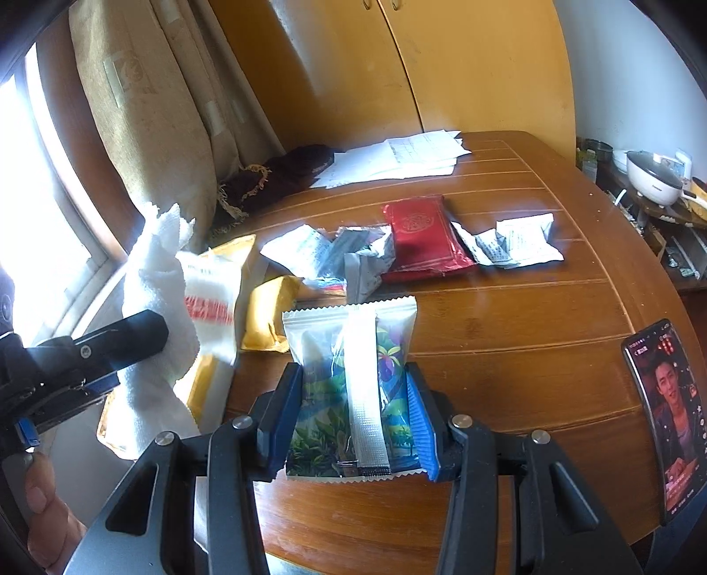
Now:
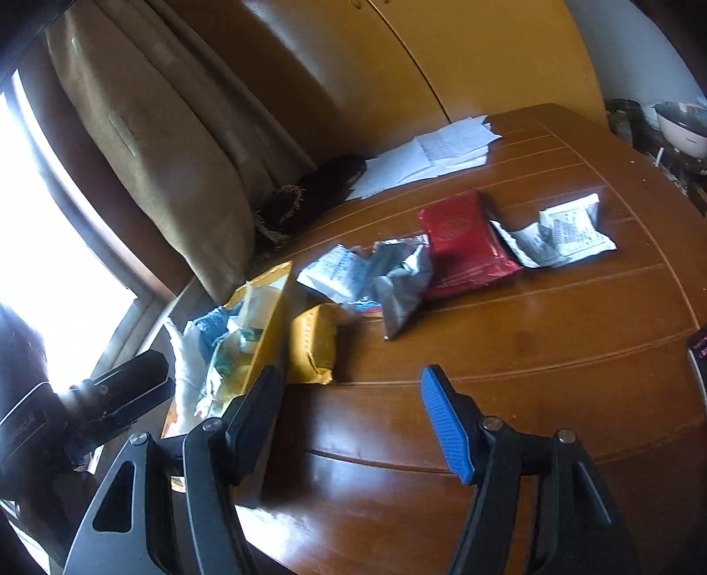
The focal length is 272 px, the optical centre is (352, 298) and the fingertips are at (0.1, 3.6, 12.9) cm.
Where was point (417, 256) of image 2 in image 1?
[385, 241]
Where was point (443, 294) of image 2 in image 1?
[402, 279]
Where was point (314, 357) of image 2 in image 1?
[274, 325]
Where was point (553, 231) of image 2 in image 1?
[507, 239]
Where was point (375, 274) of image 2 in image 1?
[340, 253]
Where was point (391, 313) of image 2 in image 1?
[354, 289]
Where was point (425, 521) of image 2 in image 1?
[383, 485]
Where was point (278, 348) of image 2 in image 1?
[237, 315]
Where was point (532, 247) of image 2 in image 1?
[487, 248]
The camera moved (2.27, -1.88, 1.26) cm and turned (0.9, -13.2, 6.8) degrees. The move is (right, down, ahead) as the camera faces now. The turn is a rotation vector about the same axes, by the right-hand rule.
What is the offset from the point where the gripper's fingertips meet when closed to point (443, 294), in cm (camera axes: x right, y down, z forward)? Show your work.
In image 1: (402, 279)
Lens distortion: too large to triangulate
Depth ~ 21.4 cm
Right of the camera ~ 7.5 cm
Down from the camera ~ -0.3 cm
Offset = (right, down, depth) - fingertips = (7.5, -0.3, 21.4) - (0.1, 3.6, 12.9) = (7.4, -3.9, 8.5) cm
Between the fingers? no
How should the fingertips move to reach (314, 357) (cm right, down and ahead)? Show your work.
In image 1: (274, 325)
Lens distortion: small
Corrected for the turn = (274, 325) rotated by (-0.9, 13.2, -6.8) degrees = (342, 333)
Shift in x = 342 - 314 = 28 px
Pixels from centre = 342 - 352 = -10 px
Depth = (focal length * move right - pixels from centre * move ahead) / shift = (272 * 2.27 - (-10) * 1.26) / 28 = (617.44 - (-12.6)) / 28 = 630.04 / 28 = 22.5 cm
Right of the camera = (x - centre x) * depth / focal length = (314 - 352) * 22.5 / 272 = -3.1 cm
Down from the camera = (y - centre y) * depth / focal length = (357 - 298) * 22.5 / 272 = 4.9 cm
Offset = (right, down, depth) - fingertips = (-3.1, 4.9, 22.5) - (0.1, 3.6, 12.9) = (-3.2, 1.3, 9.6) cm
Between the fingers? no
